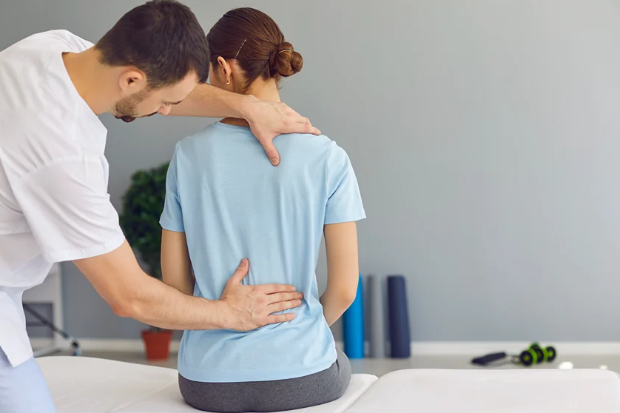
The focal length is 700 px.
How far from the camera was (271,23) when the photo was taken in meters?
1.68

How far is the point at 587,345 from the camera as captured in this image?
13.4 feet

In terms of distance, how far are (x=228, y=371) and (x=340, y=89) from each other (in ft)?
10.0

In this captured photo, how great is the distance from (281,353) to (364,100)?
299cm

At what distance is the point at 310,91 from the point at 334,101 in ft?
0.55

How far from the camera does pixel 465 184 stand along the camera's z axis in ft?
13.8

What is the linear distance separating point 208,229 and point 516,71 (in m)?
3.10

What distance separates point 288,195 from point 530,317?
300 centimetres

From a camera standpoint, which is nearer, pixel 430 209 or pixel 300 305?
pixel 300 305

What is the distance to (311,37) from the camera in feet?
14.3

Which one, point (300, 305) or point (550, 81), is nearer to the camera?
point (300, 305)

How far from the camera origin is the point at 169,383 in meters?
1.83

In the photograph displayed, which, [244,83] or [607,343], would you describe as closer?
[244,83]

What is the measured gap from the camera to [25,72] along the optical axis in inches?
48.9

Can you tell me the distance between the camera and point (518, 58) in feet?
13.7

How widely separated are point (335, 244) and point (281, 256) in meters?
0.14

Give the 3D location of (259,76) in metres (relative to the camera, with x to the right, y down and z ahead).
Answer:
(-0.12, -0.32, 1.71)

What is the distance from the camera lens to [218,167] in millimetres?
1568

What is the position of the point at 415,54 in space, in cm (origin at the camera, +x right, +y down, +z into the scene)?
(64, -92, 426)

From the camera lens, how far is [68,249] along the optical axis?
1.23 m

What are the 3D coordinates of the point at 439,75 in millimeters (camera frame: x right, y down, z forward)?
(784, -793, 4230)
